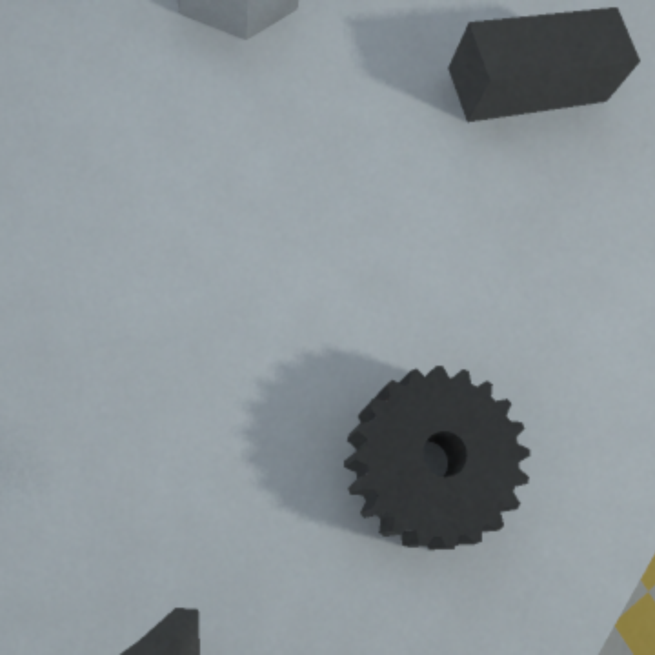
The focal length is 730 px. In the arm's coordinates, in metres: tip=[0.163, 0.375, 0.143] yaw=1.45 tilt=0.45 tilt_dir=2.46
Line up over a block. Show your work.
Block: pixel (541, 62)
Spot straight below the gripper: (384, 608)
Offset right in the image ~ 0.044 m
Offset up in the image ~ 0.165 m
Image right, in the arm's axes = (cos(yaw), sin(yaw)) = (cos(1.45), sin(1.45)) = (0.121, 0.993)
Image up, in the arm's axes = (-sin(yaw), cos(yaw)) = (-0.993, 0.121)
Move = offset right * image right + offset up * image up = 0.044 * (0.121, 0.993) + 0.165 * (-0.993, 0.121) = (-0.159, 0.064) m
Target = tip + move = (0.163, 0.375) + (-0.159, 0.064) = (0.004, 0.439) m
Length of the move = sqrt((-0.159)**2 + 0.064**2) = 0.171 m
Lined up before the move (within 0.02 m)? 0.171 >= 0.02, so no
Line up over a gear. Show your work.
Gear: pixel (466, 450)
Spot straight below the gripper: (384, 608)
Offset right in the image ~ 0.018 m
Offset up in the image ~ 0.040 m
Image right, in the arm's axes = (cos(yaw), sin(yaw)) = (cos(1.45), sin(1.45)) = (0.121, 0.993)
Image up, in the arm's axes = (-sin(yaw), cos(yaw)) = (-0.993, 0.121)
Move = offset right * image right + offset up * image up = 0.018 * (0.121, 0.993) + 0.040 * (-0.993, 0.121) = (-0.038, 0.023) m
Target = tip + move = (0.163, 0.375) + (-0.038, 0.023) = (0.125, 0.398) m
Length of the move = sqrt((-0.038)**2 + 0.023**2) = 0.044 m
Lined up before the move (within 0.02 m)? 0.044 >= 0.02, so no
